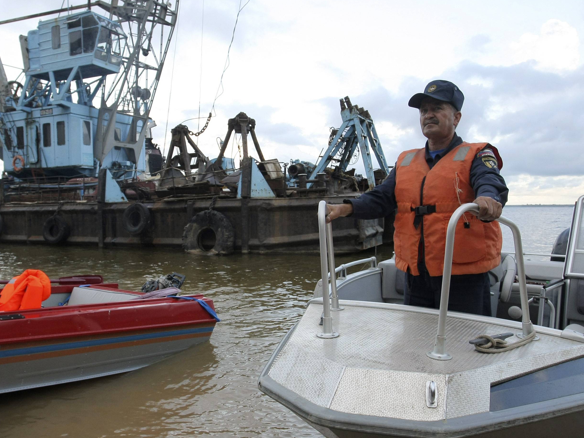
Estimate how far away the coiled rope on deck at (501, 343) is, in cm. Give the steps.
Endpoints: (475, 345), (532, 340)
Real size ~ 25.7 cm
Apparent size = sqrt((532 - 475)**2 + (345 - 340)**2) = 57 px
Focal length ~ 490 px
Depth = focal length * real size / apparent size = 490 * 25.7 / 57 = 220.9 cm
